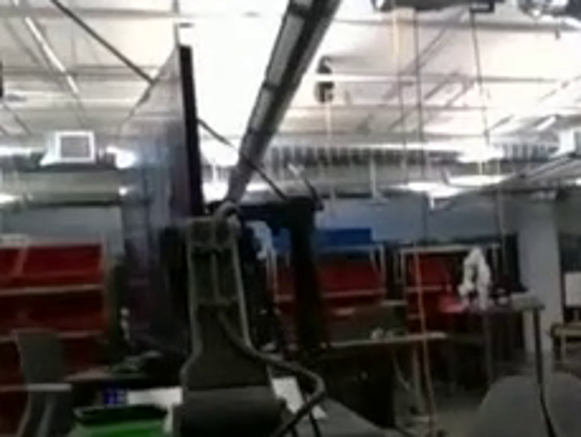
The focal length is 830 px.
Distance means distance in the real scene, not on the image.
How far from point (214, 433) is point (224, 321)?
0.356 ft

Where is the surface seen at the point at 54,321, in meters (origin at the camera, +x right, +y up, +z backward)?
(-1.173, -0.534, -4.480)

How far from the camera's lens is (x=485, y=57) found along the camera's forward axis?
5.13 metres

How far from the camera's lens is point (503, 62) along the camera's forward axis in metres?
5.12

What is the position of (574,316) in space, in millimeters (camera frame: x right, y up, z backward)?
(1847, -631, -5147)

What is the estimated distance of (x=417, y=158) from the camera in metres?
5.32

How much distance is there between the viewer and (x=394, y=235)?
5365 millimetres

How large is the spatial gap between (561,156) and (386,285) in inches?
55.20

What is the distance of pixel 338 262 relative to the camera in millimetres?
5241

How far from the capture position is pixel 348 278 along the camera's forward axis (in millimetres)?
5239

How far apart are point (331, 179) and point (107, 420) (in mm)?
4195

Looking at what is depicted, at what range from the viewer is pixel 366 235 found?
5276 mm

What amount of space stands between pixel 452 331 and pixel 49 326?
7.798ft

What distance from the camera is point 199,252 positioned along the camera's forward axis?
696 mm

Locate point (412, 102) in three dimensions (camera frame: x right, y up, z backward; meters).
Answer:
(0.777, 0.720, -5.202)

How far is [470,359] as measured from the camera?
17.310 ft

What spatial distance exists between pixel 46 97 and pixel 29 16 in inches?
17.25

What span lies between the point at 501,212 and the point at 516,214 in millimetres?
112
